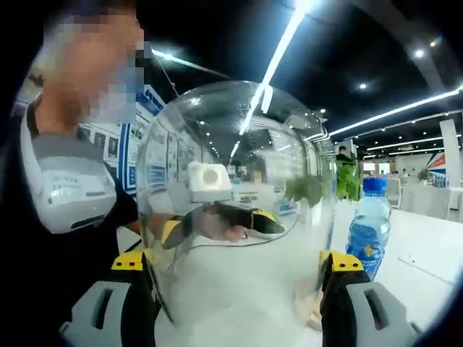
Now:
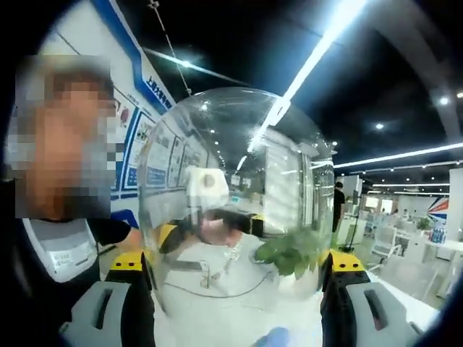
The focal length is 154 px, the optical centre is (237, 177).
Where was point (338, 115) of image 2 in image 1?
[321, 83]
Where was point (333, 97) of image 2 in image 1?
[313, 67]
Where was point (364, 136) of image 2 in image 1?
[349, 100]
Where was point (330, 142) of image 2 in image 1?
[317, 110]
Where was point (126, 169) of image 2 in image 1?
[126, 168]
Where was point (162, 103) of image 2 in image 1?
[149, 101]
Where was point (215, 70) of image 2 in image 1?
[195, 60]
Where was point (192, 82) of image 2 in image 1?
[174, 76]
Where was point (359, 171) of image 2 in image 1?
[351, 136]
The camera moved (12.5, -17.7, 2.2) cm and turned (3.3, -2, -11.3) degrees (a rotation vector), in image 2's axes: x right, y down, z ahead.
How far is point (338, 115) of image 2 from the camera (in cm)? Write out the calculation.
Match in image 1: (321, 83)
Lens distortion: too large to triangulate
Estimated depth ≈ 224.1 cm
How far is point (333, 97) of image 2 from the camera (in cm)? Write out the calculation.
Match in image 1: (313, 67)
Lens distortion: too large to triangulate
Estimated depth ≈ 191.5 cm
